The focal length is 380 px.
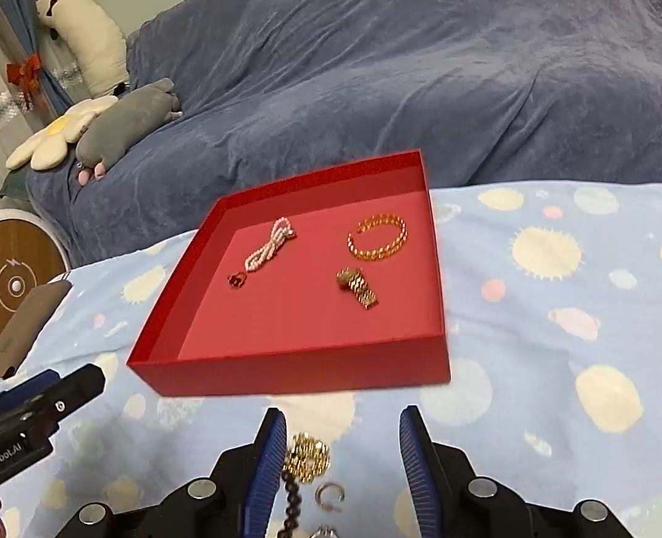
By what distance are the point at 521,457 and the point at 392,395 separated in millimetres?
93

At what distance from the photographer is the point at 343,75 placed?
3.025 ft

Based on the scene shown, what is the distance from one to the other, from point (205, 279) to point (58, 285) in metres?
0.367

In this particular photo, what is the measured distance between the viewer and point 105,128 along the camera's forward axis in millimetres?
1062

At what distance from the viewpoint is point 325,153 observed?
82.0cm

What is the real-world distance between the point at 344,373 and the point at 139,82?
1.688 meters

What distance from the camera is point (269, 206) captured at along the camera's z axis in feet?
1.437

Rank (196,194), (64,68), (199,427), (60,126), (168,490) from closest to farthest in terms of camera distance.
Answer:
(168,490) → (199,427) → (196,194) → (60,126) → (64,68)

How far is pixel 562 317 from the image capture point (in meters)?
0.232

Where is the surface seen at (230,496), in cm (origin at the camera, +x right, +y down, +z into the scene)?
(-2.3, 4.9, 7.1)

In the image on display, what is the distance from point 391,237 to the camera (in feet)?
1.162

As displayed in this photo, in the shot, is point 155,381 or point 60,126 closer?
point 155,381

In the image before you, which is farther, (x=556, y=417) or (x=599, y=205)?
(x=599, y=205)

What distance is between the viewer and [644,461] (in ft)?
0.456

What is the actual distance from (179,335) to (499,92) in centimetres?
73.5

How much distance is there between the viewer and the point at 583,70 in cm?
62.3

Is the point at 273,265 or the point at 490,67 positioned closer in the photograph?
the point at 273,265

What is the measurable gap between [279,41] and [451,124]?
0.696 m

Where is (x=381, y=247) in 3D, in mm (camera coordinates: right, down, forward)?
(46, -20, 348)

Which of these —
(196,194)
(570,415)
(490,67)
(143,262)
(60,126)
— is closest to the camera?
(570,415)

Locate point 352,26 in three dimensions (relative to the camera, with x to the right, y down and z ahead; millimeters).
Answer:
(60, -745, 989)

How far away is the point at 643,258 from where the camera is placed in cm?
24.3

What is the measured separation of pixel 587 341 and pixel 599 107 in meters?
0.683
